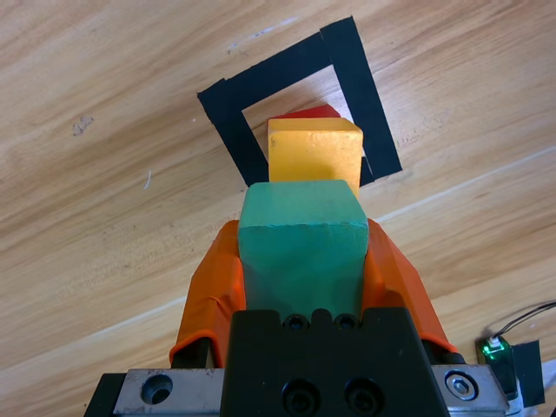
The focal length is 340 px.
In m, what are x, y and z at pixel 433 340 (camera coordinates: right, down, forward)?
(0.038, 0.032, 0.084)

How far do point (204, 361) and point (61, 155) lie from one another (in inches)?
8.10

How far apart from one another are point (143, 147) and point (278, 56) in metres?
0.104

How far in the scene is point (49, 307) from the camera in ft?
0.913

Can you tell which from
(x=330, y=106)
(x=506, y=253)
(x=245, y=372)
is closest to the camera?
(x=245, y=372)

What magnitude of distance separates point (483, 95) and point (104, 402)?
0.815ft

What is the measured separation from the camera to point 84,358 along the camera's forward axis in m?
0.301

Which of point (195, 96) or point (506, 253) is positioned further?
point (506, 253)

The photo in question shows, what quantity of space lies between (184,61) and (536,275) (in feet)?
1.012

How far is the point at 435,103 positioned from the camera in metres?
0.217

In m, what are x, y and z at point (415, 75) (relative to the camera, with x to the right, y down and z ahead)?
(0.085, -0.084, 0.209)

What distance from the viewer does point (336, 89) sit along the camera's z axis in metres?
0.212

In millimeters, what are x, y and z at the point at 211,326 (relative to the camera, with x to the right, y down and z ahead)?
(-17, 30, 89)

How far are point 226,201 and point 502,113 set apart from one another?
0.192 metres

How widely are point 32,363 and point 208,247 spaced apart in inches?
8.08

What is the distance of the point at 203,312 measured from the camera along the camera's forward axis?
0.093 meters

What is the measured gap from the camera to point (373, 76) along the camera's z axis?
209mm

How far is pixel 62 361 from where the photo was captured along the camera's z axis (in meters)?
0.302

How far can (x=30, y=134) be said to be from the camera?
221 millimetres

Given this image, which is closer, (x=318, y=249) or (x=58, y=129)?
(x=318, y=249)

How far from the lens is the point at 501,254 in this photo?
26.4cm

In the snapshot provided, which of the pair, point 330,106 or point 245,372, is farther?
point 330,106

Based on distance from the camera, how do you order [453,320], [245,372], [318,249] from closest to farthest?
[245,372] < [318,249] < [453,320]
